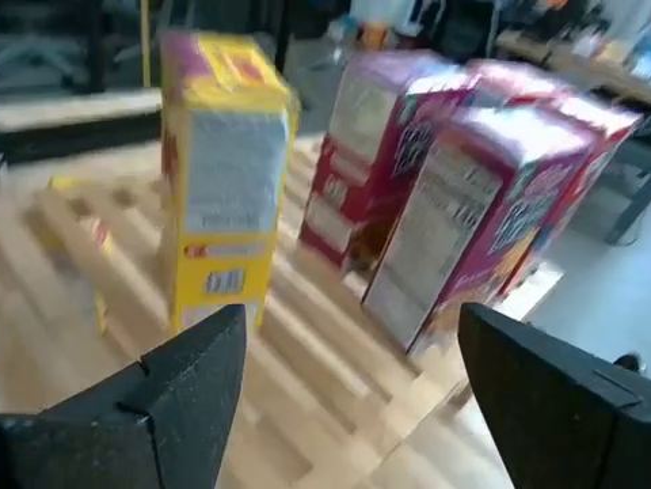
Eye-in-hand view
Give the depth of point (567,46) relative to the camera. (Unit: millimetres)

2780 millimetres

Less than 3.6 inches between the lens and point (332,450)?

no

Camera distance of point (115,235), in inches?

10.3 inches

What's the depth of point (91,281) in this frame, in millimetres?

228 millimetres

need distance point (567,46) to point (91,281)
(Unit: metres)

3.290 metres

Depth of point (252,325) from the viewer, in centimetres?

22.4 centimetres

